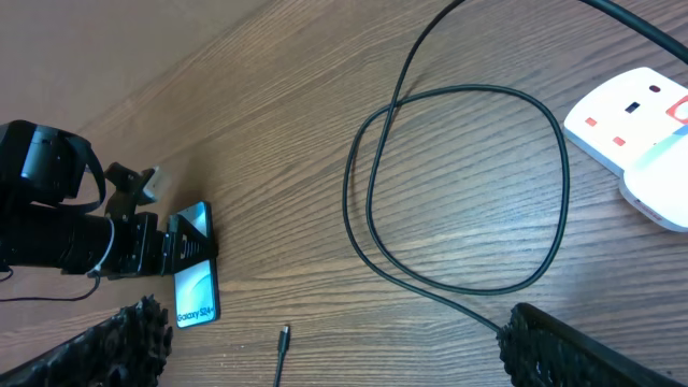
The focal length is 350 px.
the socket @ (630, 108) distance from viewpoint: 23.9 cm
the white block @ (661, 184) camera distance: 20.3 cm
straight-line distance the white block @ (661, 184) to the socket @ (630, 108): 6.6 cm
greater camera distance (the red switch @ (679, 108), the spot at pixel (83, 22)): the spot at pixel (83, 22)
the red switch @ (679, 108) to the spot at pixel (442, 315) straight line: 22.3 cm
camera range to the spot at pixel (657, 261): 23.7 cm
estimated 3D distance, the spot at pixel (657, 261) to the spot at pixel (644, 230): 2.2 cm
measured depth of the spot at pixel (440, 282): 30.7 cm
